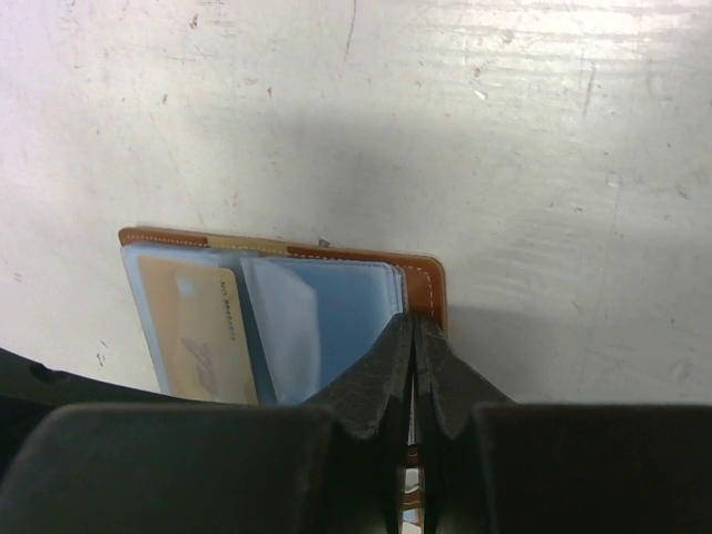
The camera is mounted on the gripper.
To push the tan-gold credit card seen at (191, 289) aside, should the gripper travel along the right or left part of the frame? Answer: Left
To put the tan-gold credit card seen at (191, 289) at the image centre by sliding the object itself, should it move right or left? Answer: Right
